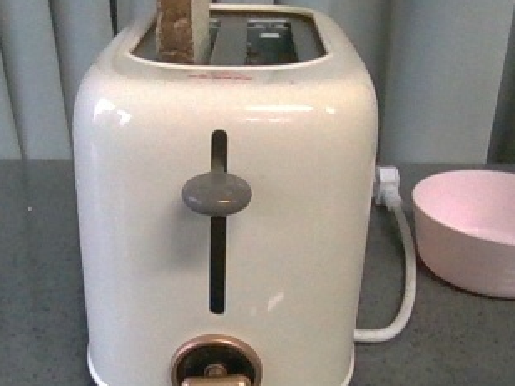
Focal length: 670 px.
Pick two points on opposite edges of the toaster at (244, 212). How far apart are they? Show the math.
Physical size ≈ 11.6 cm
Edges: (79, 212), (368, 212)
Size in the image = 368 - 79 = 289 px
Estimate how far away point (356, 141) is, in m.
0.248
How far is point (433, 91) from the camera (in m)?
0.589
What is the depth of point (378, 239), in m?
0.471
